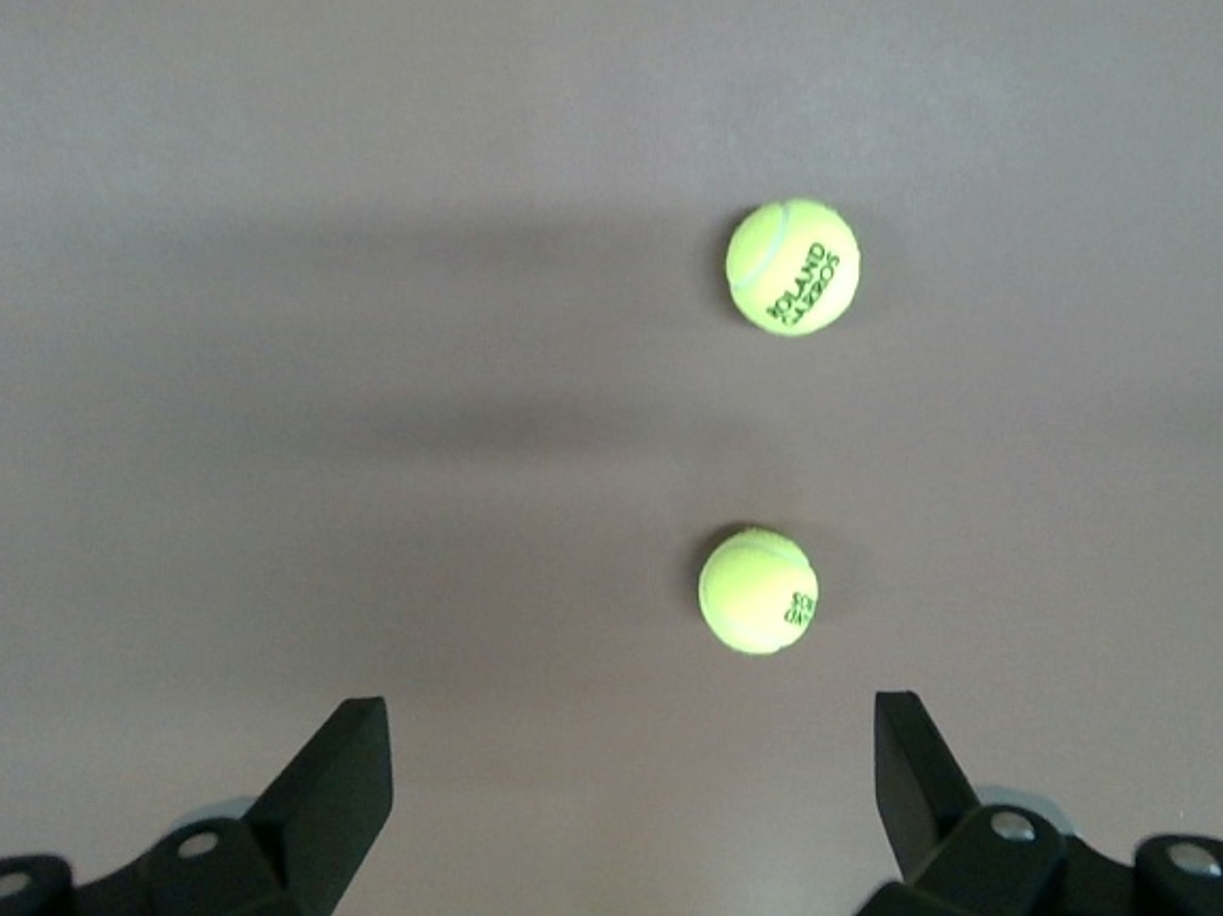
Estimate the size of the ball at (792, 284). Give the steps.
Real span ≈ 6.6 cm
Endpoints: (792, 201), (792, 335)
Span in the image = 335 - 201 = 134 px
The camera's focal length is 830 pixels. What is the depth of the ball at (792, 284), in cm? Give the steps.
Distance from the camera = focal length · real span / span in the image = 830 · 6.6 / 134 = 40.9 cm
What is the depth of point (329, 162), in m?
0.44
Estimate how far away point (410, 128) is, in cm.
43.6
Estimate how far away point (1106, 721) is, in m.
0.54
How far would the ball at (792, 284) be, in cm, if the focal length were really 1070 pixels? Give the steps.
Distance from the camera = focal length · real span / span in the image = 1070 · 6.6 / 134 = 52.7 cm
